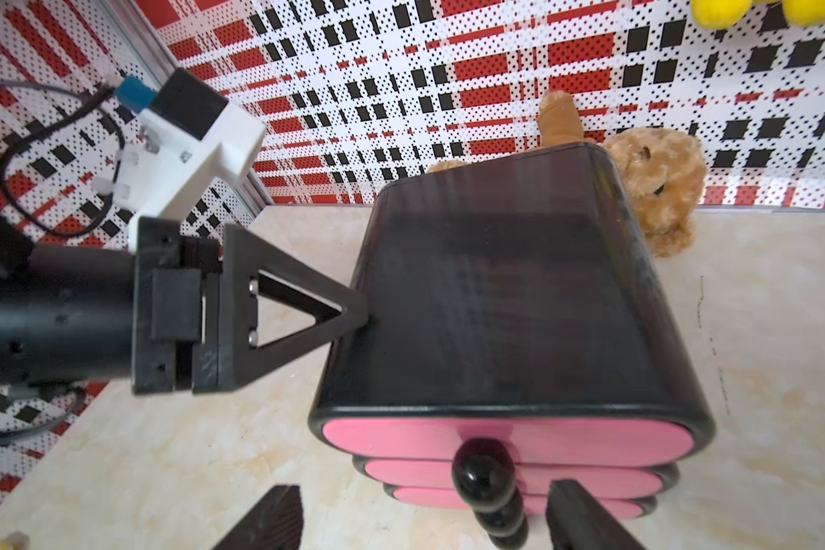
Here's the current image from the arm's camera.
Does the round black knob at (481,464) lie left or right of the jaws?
Right.
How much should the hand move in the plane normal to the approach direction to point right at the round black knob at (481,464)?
0.027 metres to the right, then 0.043 metres down.
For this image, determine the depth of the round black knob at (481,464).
0.161 metres.
